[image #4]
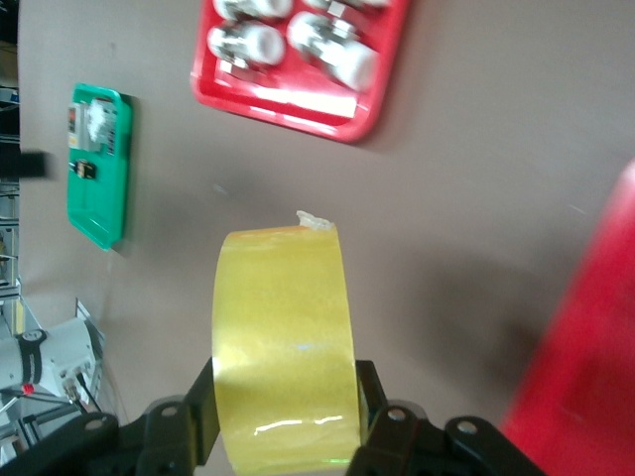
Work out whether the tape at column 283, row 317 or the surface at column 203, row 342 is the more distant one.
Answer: the surface at column 203, row 342
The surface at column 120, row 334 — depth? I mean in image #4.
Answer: approximately 34.2 in
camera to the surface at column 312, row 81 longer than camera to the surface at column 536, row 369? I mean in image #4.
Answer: yes
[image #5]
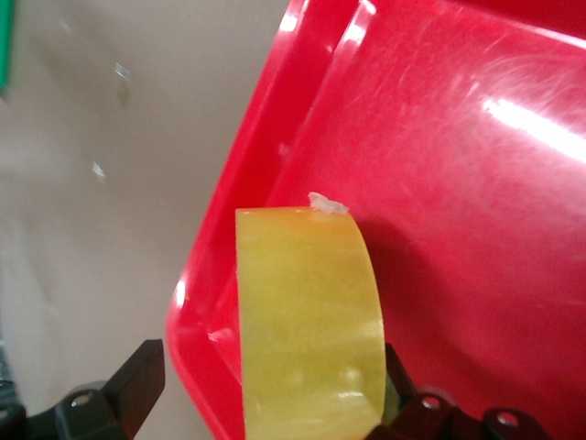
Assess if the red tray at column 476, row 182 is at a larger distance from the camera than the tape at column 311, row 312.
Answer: yes
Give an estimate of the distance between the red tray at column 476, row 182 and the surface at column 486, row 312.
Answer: approximately 2.4 in
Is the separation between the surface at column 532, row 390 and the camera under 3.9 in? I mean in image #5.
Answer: no
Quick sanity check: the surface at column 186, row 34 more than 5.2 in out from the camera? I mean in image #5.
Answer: yes
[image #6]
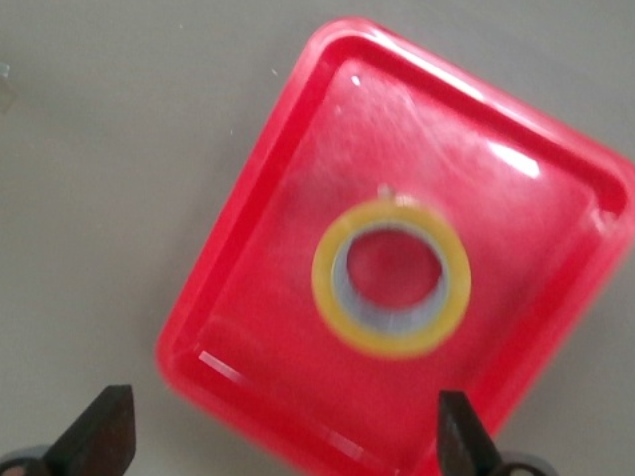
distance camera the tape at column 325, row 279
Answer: approximately 15.3 in
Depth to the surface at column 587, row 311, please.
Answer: approximately 15.3 in
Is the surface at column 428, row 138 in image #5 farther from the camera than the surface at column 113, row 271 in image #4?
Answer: no
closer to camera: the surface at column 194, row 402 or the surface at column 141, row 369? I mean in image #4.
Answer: the surface at column 194, row 402
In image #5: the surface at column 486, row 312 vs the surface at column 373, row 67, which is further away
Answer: the surface at column 373, row 67
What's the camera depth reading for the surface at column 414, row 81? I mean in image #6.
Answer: approximately 14.7 in
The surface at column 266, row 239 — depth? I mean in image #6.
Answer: approximately 16.9 in
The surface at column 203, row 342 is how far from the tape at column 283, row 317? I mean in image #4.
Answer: approximately 22.1 in
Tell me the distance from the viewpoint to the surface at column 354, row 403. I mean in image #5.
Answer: approximately 4.7 in
